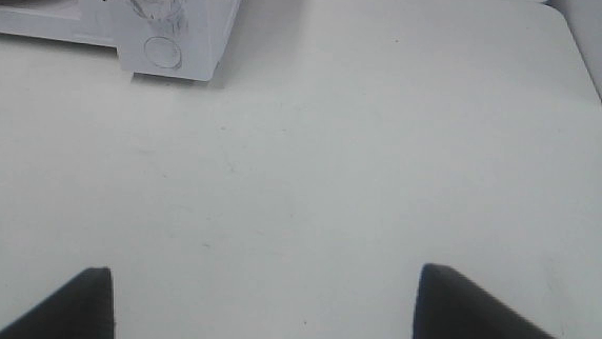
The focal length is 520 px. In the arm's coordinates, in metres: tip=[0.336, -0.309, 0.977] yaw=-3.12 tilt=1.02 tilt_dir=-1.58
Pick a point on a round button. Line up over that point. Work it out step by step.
Round button: pixel (163, 53)
Going straight down, the gripper lands: below the picture
Offset right in the picture ≈ -0.079 m
Offset up in the picture ≈ 0.344 m
Picture right, in the arm's axes = (cos(yaw), sin(yaw)) = (cos(-3.12), sin(-3.12)) = (-1.000, -0.022)
Picture up, in the arm's axes = (-sin(yaw), cos(yaw)) = (0.022, -1.000)
Move = offset right · picture right + offset up · picture up = -0.079 · (-1.000, -0.022) + 0.344 · (0.022, -1.000) = (0.087, -0.342) m
New position = tip + move = (0.336, -0.309) + (0.087, -0.342) = (0.423, -0.651) m
Distance to move = √(0.087² + (-0.342)²) = 0.353 m
Lined up already (within 0.02 m)? 0.353 ≥ 0.02, so no
